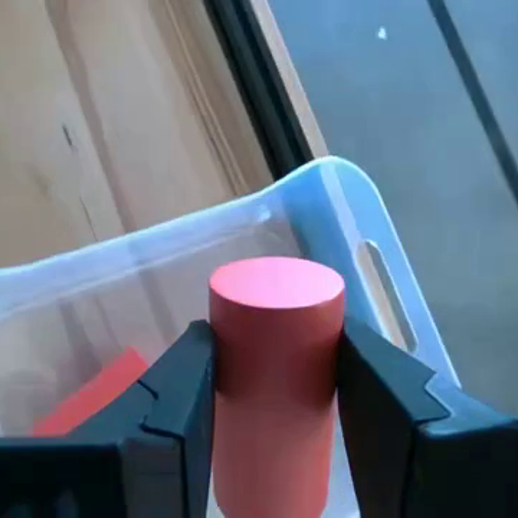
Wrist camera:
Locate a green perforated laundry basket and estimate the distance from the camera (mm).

I can't spot any green perforated laundry basket.

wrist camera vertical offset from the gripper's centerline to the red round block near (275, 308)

The red round block near (275, 308) is 18 mm up.

